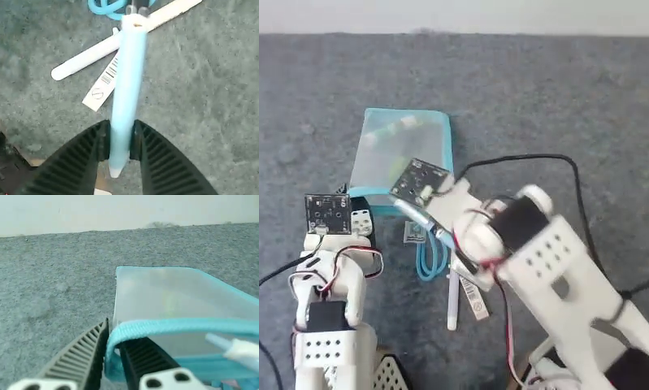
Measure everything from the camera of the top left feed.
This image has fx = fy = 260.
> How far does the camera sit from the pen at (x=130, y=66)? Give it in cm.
Roughly 10.9 cm.
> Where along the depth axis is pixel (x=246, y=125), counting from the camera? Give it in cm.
Roughly 24.8 cm.
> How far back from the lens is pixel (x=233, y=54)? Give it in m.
Roughly 0.226 m.
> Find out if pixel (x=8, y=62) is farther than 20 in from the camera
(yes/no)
No.
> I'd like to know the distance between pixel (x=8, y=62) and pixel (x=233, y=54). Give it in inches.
Roughly 7.8 in.
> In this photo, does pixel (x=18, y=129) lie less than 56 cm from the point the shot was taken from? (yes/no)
Yes.
